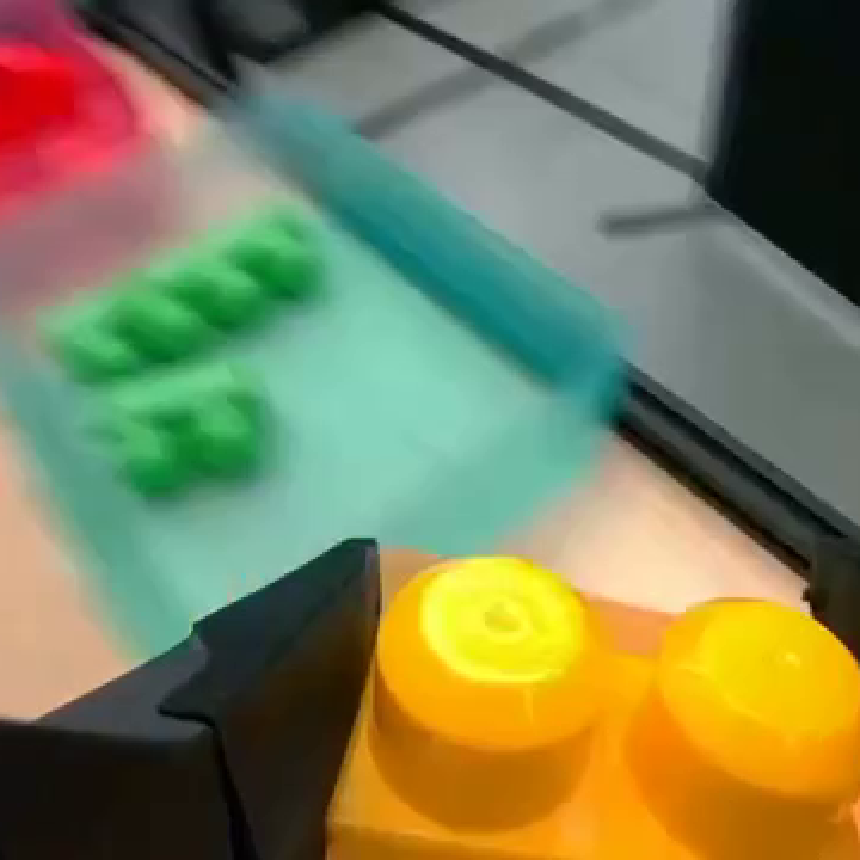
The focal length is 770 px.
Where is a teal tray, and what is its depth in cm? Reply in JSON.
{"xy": [440, 373], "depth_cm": 35.1}
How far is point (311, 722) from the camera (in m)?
0.08
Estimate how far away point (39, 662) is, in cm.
28.2
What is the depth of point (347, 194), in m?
0.39
